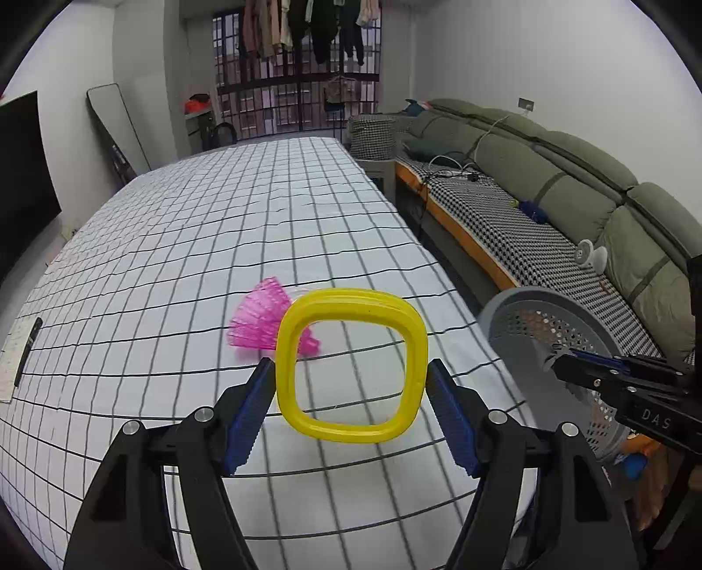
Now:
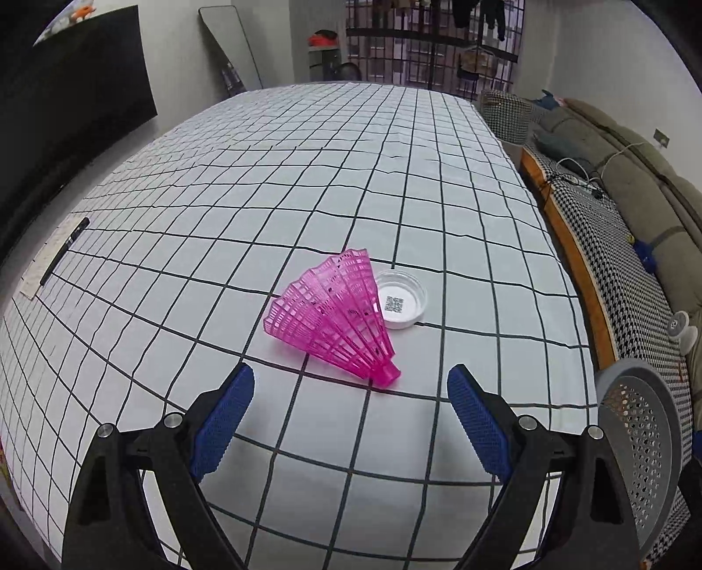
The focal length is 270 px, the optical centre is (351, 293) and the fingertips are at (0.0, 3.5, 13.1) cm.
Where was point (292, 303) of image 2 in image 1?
[242, 318]
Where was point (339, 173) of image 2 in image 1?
[242, 235]
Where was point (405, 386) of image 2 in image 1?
[327, 351]
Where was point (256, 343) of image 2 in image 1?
[224, 358]
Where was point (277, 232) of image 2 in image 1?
[212, 288]
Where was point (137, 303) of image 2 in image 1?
[122, 367]
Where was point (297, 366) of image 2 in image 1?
[255, 361]
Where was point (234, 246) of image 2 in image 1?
[184, 306]
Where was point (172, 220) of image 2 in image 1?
[125, 301]
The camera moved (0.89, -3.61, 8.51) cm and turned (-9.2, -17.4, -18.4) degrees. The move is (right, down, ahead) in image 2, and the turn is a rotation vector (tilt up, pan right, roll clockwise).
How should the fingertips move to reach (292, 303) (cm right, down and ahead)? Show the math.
Same point in image 1: (242, 318)
Lens distortion: small
Corrected for the turn = (242, 318) rotated by (9.2, 17.4, 18.4) degrees = (332, 254)
Disparity in y = 254 − 303 = -49 px
Pixels from centre = 254 − 293 = -39 px
Depth = (focal length × move down − pixels from centre × move ahead) ÷ disparity = (270 × (-3.61) − (-39) × 8.51) ÷ (-49) = (-974.7 − (-331.89)) ÷ (-49) = -642.81 ÷ (-49) = 13.1 cm
Right of the camera = (x − centre x) × depth ÷ focal length = (292 − 351) × 13.1 ÷ 270 = -2.9 cm
Down from the camera = (y − centre y) × depth ÷ focal length = (303 − 293) × 13.1 ÷ 270 = 0.5 cm
From the fingertips = (right, down, depth) − fingertips = (-2.9, 0.5, 13.1) − (0.0, 3.5, 13.1) = (-2.9, -3.0, 0.0) cm
Between the fingers? no
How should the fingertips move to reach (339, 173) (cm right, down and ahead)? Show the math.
Same point in image 1: (242, 235)
Lens distortion: too large to triangulate
Depth by eye ≈ 27.8 cm
Right of the camera ≈ -1.3 cm
Down from the camera ≈ -13.3 cm
From the fingertips = (right, down, depth) − fingertips = (-1.3, -13.3, 27.8) − (0.0, 3.5, 13.1) = (-1.3, -16.8, 14.7) cm
Between the fingers? no
